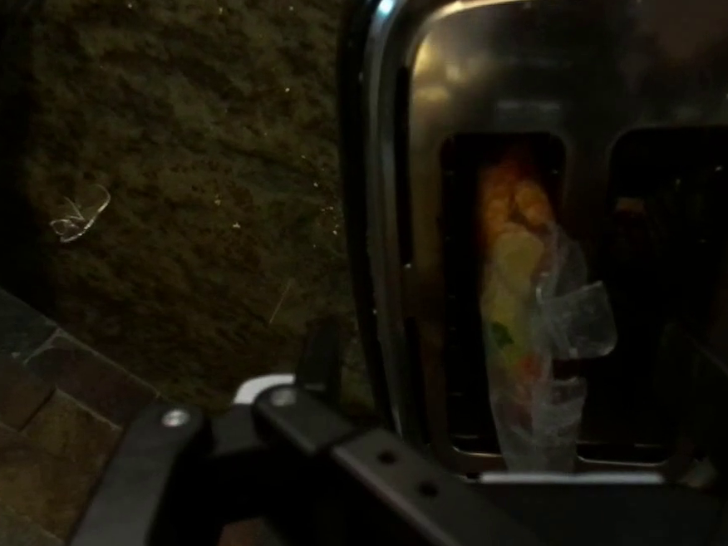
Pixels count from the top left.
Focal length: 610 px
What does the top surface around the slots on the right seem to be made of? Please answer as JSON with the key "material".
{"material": "metal"}

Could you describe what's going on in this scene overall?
In a dim setting, a shiny metal toaster sits on a dark, speckled counter. Something orange and pale, partly in clear plastic, is in one of its slots, and black gripper parts reach in from the bottom edge.

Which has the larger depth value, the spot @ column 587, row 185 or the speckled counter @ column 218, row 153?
The speckled counter.

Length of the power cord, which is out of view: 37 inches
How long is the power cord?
The power cord is 37 inches long.

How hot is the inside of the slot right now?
Can't tell from a photo.

